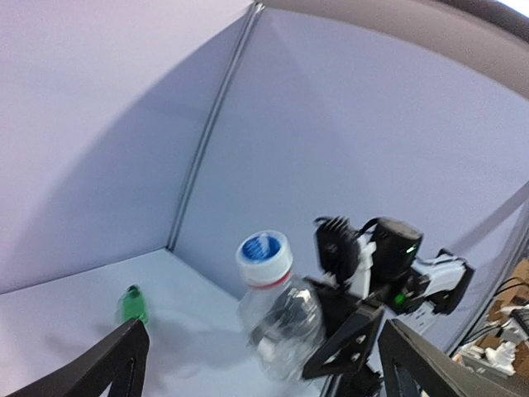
- How close are the fingertips to the cap, distance-wise? Round it.
- About 7 centimetres
